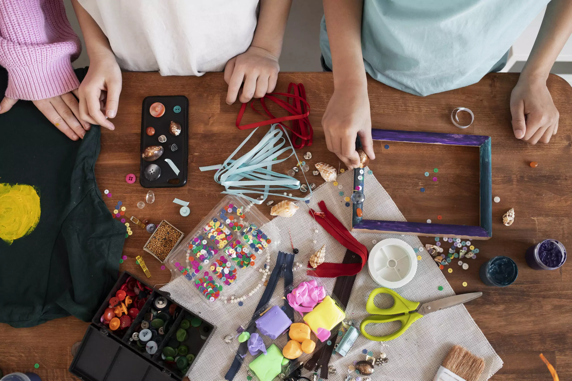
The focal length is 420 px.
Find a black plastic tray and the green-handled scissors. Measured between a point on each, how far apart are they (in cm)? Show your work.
Black plastic tray: at (171, 140), depth: about 70.4 cm
Green-handled scissors: at (405, 311), depth: about 65.9 cm
Difference across the image: about 46.5 cm
Depth difference = 70.4 - 65.9 = 4.5 cm
Distance = sqrt(difference across the image^2 + depth difference^2) = sqrt(46.5^2 + 4.5^2) = 46.7 cm
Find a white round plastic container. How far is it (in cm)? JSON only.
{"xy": [392, 263], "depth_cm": 67.7}
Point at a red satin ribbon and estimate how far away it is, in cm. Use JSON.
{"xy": [293, 115], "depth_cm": 69.2}
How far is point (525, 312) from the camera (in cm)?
65.8
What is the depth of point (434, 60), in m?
0.66
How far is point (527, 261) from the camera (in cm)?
66.9
